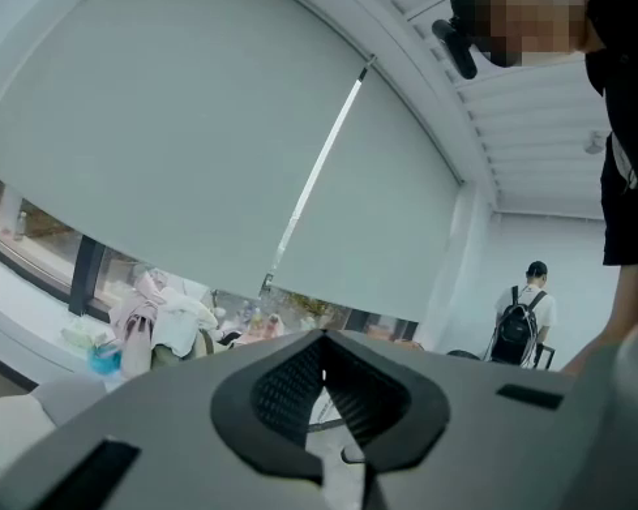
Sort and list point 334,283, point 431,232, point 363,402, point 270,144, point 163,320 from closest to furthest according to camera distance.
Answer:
point 363,402 → point 163,320 → point 270,144 → point 334,283 → point 431,232

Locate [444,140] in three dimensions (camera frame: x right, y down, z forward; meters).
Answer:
(1.349, -1.211, 1.674)

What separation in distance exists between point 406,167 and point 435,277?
121.0 centimetres

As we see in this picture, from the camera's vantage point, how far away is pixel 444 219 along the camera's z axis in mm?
1919

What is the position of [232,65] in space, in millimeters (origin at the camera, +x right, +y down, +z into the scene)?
(-453, -951, 696)

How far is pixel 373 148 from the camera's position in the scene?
1.264 m

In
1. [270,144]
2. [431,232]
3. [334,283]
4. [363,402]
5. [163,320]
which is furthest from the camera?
[431,232]

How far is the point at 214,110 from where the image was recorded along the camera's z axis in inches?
28.46

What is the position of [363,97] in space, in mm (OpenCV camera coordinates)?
(317, -1134, 1138)

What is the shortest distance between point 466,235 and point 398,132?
1.420 metres

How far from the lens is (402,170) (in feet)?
4.772

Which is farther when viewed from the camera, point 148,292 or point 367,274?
point 367,274

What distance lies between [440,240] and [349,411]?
224.7 cm

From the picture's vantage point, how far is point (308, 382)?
3.71 inches

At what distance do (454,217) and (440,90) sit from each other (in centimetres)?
144.4

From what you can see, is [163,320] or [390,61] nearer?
[163,320]

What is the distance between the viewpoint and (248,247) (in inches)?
36.76

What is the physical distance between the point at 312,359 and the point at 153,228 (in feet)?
3.086

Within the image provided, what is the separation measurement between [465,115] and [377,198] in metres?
1.373

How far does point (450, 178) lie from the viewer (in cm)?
194.3

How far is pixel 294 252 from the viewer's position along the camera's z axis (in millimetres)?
1068

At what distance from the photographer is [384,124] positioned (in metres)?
1.285

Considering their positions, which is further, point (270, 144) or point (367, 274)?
point (367, 274)
